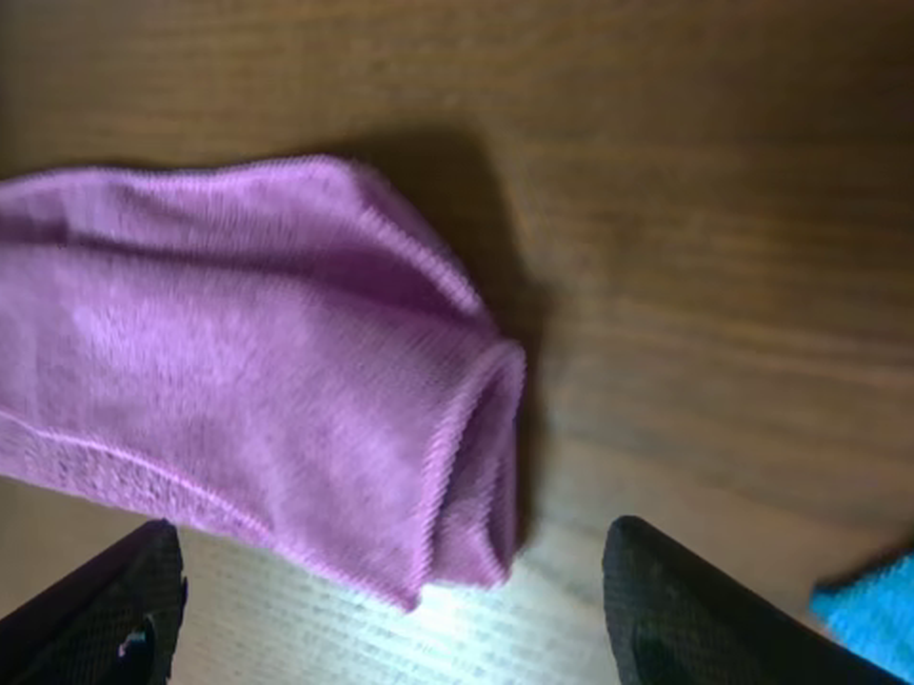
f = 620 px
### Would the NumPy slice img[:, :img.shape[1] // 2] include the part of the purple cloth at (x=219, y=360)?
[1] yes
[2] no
1

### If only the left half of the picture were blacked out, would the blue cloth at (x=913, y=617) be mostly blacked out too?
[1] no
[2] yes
1

